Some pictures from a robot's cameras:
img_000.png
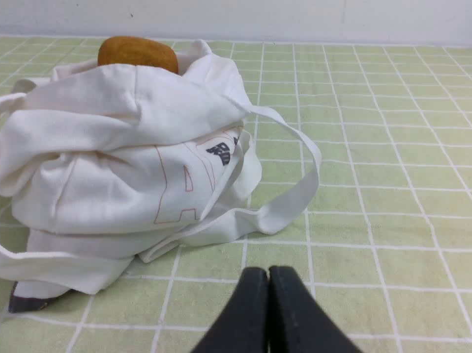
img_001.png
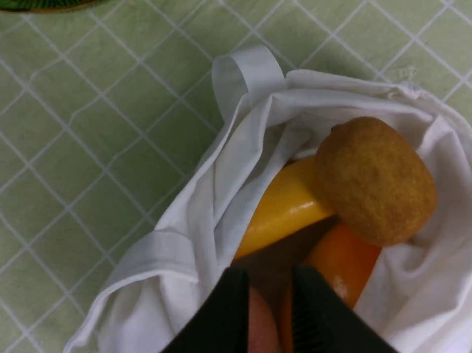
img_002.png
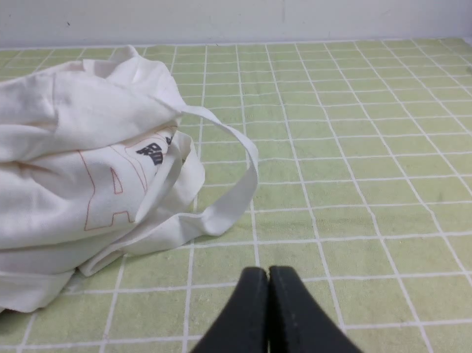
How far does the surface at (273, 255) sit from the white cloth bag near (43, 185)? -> 150 millimetres
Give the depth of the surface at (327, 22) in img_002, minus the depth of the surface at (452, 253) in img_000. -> 390 millimetres
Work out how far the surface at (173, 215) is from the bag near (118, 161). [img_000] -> 39 millimetres
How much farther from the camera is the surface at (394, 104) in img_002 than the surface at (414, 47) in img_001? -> 185 millimetres
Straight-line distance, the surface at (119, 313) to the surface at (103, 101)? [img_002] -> 124 millimetres
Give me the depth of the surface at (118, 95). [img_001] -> 312 millimetres
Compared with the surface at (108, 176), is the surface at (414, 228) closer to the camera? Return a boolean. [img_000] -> False
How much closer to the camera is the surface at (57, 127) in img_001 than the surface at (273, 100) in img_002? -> 193 millimetres
